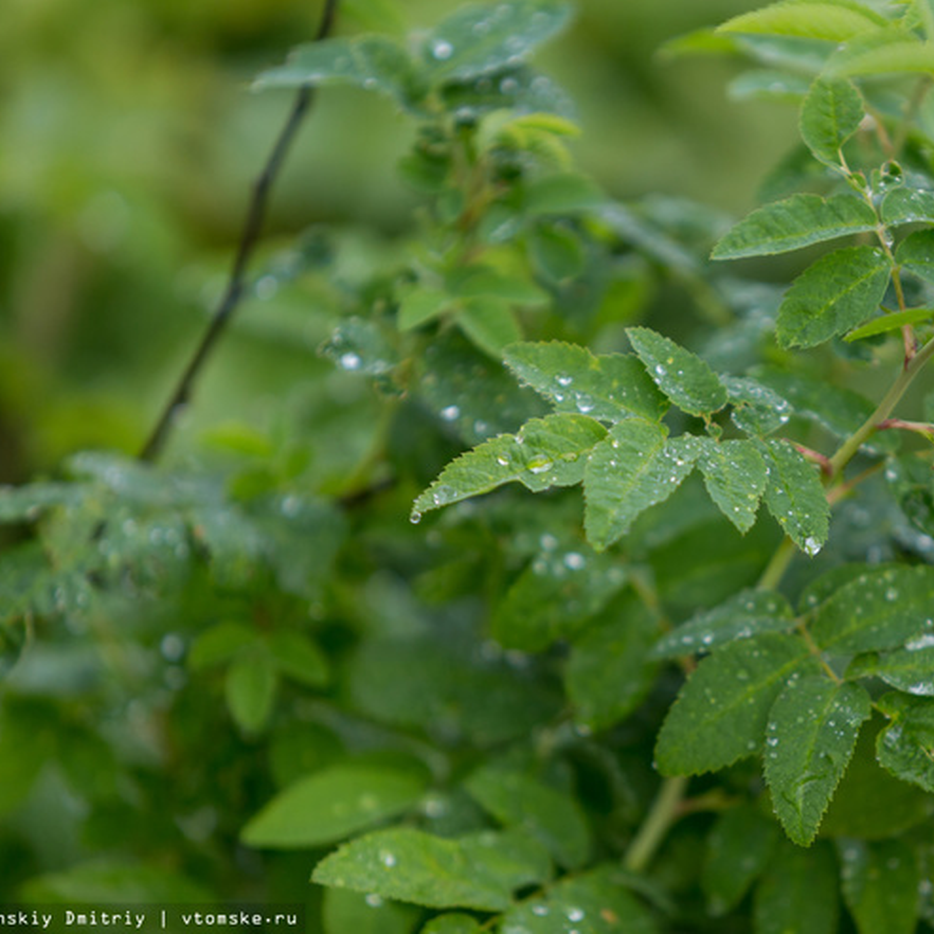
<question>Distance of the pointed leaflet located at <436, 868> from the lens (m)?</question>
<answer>0.275 meters.</answer>
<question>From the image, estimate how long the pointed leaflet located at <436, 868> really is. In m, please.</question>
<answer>0.040 meters.</answer>
